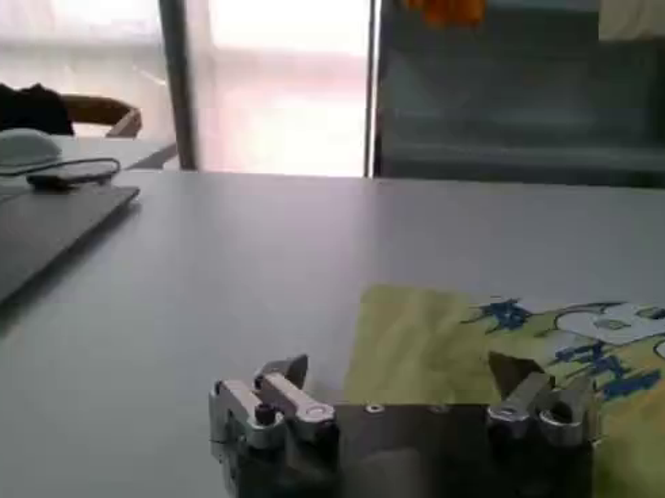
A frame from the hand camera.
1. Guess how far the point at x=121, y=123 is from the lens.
132.0 centimetres or so.
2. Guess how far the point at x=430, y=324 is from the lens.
27.4 centimetres or so.
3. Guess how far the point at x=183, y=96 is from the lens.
168.0 centimetres or so.
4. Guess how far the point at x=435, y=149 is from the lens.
109.3 centimetres or so.
